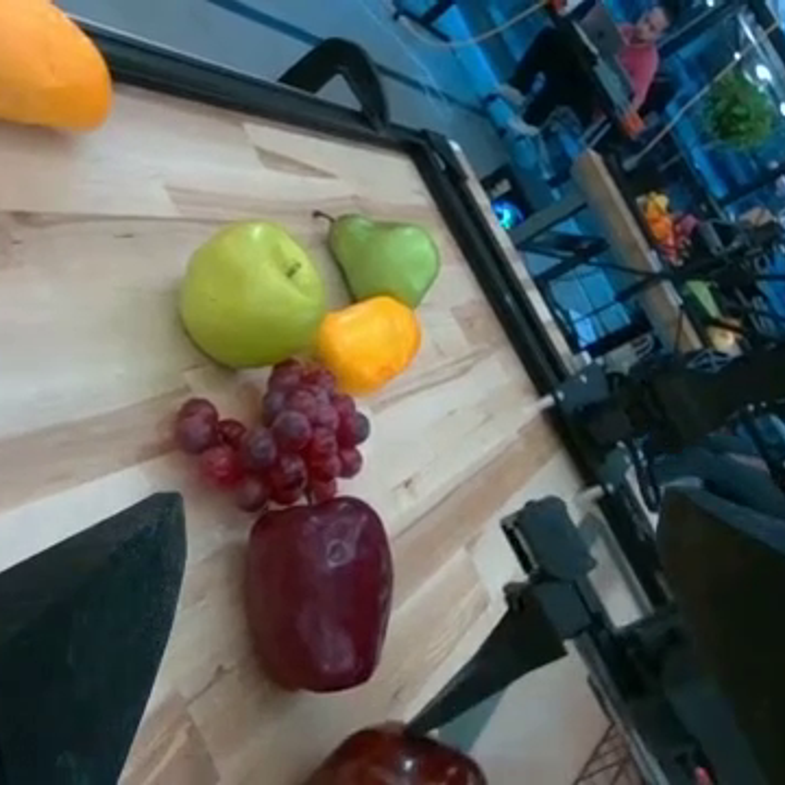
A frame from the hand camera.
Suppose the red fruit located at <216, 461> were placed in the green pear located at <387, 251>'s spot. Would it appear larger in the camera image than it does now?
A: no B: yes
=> A
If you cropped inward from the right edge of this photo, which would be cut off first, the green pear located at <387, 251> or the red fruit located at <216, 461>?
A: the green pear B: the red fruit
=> A
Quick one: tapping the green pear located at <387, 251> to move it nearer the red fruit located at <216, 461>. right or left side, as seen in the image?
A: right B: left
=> A
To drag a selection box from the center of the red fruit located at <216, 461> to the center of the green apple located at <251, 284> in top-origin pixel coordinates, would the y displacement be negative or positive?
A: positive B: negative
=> B
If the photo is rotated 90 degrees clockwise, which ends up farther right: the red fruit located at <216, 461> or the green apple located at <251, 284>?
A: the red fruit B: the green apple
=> B
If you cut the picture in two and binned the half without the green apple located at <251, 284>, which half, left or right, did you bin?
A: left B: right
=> B
